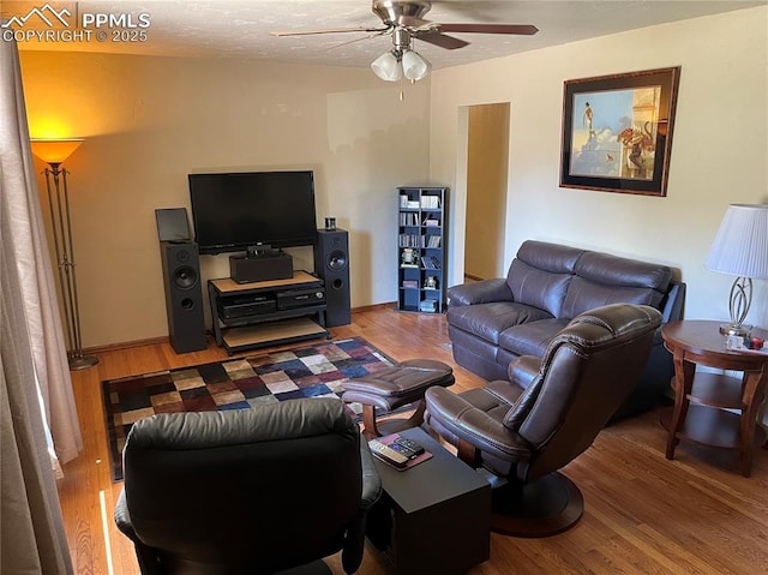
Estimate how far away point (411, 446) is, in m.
2.48
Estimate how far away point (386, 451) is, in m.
2.41
